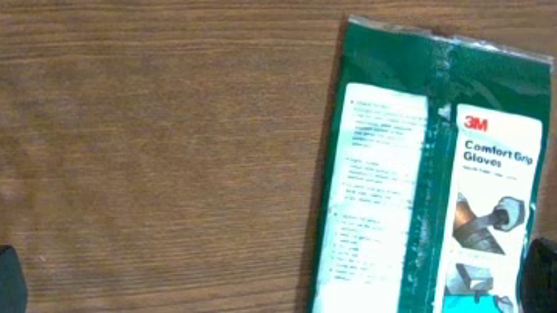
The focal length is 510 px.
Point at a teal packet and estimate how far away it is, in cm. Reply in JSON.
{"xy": [441, 110], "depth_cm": 31.5}
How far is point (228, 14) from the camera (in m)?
0.326
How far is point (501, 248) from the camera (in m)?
0.302
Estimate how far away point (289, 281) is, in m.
0.306
